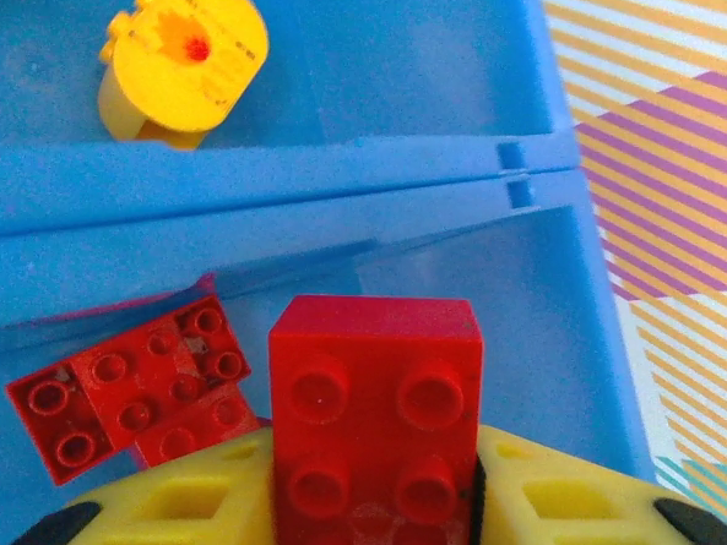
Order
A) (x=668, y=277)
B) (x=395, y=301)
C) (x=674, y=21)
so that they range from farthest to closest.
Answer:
1. (x=668, y=277)
2. (x=674, y=21)
3. (x=395, y=301)

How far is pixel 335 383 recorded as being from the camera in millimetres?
70

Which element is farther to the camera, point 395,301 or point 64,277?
point 395,301

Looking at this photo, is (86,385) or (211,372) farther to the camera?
(211,372)

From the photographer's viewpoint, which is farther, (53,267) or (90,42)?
(90,42)

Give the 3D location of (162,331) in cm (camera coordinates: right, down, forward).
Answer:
(-6.2, 1.8, 14.9)

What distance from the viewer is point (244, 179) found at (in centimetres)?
8.0

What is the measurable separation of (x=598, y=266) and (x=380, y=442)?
0.343ft

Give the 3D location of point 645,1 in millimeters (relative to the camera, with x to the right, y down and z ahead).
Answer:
(109, -105, 183)

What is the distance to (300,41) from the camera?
8.45 inches

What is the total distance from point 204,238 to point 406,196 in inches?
1.76

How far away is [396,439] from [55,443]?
0.11m

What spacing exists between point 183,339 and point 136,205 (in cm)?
9.4

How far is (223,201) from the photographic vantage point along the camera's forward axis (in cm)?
7.8

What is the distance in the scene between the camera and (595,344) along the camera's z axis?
0.15 m

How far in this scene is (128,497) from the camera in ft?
0.21

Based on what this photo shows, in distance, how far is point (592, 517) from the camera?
0.224 feet

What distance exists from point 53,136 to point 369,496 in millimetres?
159

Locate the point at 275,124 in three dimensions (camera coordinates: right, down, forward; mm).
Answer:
(-38, -64, 208)

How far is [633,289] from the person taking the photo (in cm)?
22.6

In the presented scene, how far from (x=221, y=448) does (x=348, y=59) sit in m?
0.16

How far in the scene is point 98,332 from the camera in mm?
155

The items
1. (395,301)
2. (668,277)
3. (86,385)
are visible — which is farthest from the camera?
(668,277)
